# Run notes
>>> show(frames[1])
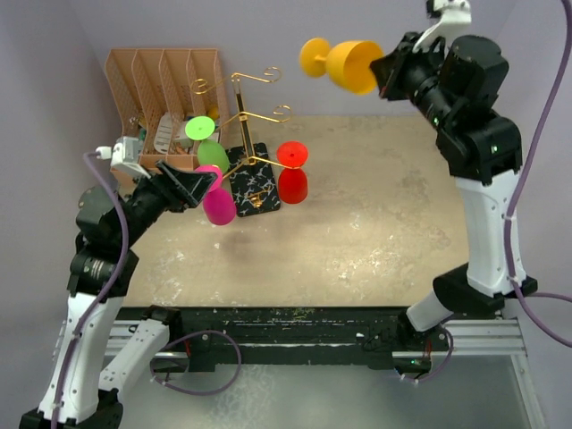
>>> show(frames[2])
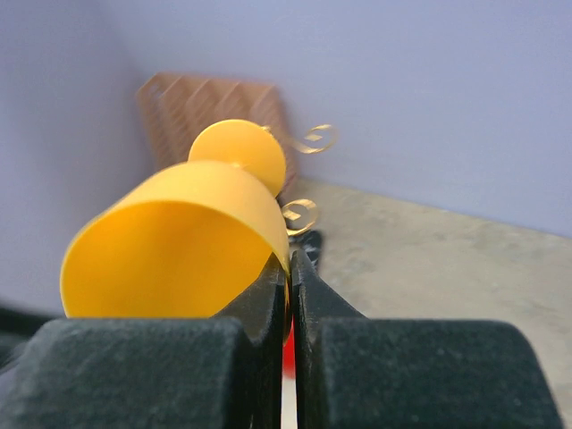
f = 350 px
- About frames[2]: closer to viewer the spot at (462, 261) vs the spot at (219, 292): the spot at (219, 292)
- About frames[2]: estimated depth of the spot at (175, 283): 0.17 m
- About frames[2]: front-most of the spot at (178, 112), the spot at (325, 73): the spot at (325, 73)
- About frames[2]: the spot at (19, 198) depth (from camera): 0.69 m
